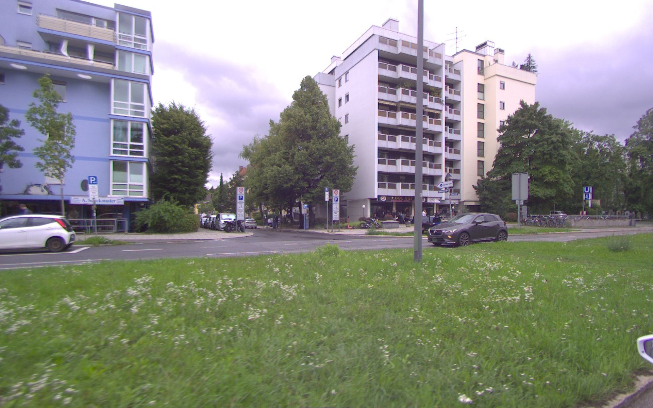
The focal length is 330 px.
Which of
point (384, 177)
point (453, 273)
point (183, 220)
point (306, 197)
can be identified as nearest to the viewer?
point (453, 273)

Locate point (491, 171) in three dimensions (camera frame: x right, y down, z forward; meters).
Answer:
(21.56, -4.43, 44.42)

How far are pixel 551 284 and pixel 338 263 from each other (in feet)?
13.0

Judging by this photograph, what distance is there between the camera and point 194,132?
26946 millimetres

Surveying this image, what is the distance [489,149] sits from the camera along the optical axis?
50.5m

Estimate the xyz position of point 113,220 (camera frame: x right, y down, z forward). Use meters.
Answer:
(-14.79, 0.92, 22.92)

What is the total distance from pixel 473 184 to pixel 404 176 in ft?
34.6

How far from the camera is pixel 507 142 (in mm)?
43791

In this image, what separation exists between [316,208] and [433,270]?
45090 mm

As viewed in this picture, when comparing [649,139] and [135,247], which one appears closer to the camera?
[135,247]

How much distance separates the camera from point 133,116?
2379cm

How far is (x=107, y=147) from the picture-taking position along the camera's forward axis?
24.4 meters

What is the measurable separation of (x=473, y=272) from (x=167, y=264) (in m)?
6.32

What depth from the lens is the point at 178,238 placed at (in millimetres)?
20181

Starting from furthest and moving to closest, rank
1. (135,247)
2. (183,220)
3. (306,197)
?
(306,197) → (183,220) → (135,247)

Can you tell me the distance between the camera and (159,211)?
2282 centimetres

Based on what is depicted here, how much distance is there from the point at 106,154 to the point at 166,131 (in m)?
4.43

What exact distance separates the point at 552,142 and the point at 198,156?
3959 centimetres

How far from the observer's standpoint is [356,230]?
27.6 m

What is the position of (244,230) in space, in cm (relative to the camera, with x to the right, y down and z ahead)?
(-686, 185, 2706)

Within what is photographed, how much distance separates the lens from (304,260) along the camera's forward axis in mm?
8094

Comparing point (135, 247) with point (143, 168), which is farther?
point (143, 168)
